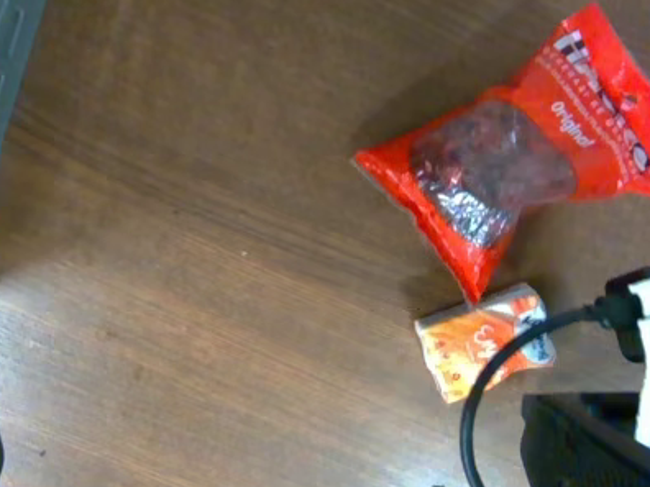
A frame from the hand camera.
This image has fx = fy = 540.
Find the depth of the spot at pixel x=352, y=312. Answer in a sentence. I'd say 35.5cm.
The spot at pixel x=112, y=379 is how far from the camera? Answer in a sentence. I'd say 34.9cm.
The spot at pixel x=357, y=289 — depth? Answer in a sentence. That's 35.4cm.
